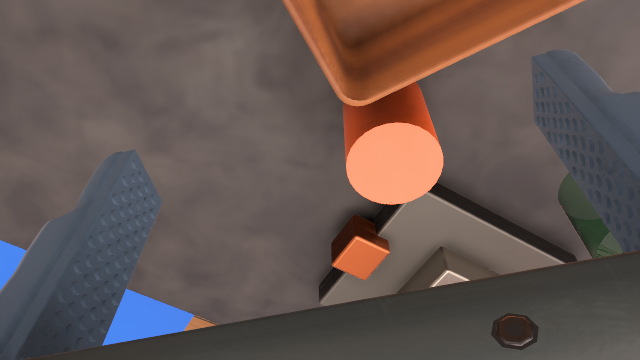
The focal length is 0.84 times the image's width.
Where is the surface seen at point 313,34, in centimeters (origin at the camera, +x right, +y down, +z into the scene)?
(-0.2, -5.6, 20.7)

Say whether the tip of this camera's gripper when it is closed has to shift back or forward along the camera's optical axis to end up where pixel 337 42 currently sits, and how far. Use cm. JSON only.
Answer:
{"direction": "forward", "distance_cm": 10.1}

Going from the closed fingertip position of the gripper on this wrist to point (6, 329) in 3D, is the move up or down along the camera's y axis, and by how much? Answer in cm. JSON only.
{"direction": "down", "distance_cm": 4.1}

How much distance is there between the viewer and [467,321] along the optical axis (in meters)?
0.060

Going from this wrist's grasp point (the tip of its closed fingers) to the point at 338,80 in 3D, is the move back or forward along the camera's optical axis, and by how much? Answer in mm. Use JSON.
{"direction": "forward", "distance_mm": 63}

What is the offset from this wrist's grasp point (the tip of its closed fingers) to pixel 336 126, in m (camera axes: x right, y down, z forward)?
(0.006, -0.017, 0.149)

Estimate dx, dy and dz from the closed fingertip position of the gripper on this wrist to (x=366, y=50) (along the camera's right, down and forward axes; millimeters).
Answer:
(19, -49, 103)

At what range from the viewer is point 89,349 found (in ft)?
0.237

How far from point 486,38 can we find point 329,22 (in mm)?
82

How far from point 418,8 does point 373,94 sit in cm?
7.0

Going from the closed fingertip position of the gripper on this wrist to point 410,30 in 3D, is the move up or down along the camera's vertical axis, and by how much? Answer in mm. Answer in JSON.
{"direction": "up", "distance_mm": 56}

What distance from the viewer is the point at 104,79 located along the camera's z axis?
0.942 feet

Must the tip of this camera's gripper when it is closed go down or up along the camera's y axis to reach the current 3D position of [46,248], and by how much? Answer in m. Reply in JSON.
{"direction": "down", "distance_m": 0.028}

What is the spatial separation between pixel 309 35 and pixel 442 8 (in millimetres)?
80

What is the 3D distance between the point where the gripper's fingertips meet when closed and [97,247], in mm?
67

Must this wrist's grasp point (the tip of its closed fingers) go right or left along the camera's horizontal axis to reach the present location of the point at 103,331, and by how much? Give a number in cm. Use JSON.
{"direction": "left", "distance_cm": 5.2}

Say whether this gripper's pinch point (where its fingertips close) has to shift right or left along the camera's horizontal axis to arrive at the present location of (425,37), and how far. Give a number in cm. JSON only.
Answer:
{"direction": "right", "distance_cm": 4.2}

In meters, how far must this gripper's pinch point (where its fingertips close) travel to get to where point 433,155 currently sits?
0.101

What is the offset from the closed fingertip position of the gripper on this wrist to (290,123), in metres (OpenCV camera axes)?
(-0.019, -0.019, 0.149)

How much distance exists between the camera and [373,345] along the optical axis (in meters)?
0.061
